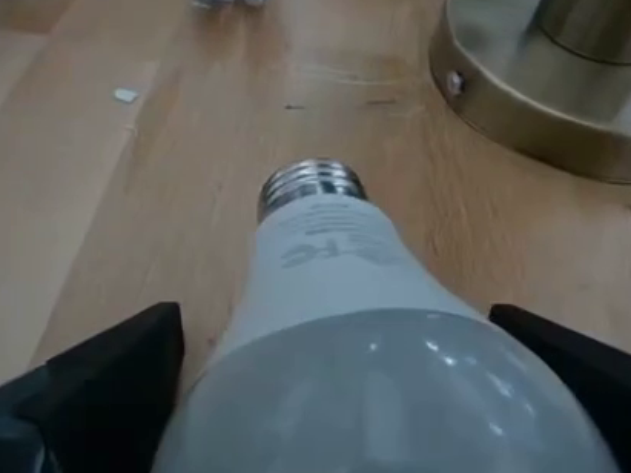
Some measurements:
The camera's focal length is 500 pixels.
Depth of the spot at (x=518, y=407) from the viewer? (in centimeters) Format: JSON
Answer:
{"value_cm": 5}
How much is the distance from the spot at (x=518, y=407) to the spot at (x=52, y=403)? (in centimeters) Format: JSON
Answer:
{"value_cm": 6}
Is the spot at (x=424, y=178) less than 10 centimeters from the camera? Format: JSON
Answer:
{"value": false}
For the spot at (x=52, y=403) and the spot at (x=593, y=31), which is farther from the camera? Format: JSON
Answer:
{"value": "spot at (x=593, y=31)"}
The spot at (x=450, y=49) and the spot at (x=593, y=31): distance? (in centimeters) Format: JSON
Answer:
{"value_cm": 4}
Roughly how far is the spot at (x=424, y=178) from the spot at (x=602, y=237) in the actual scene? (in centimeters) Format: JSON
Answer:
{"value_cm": 5}
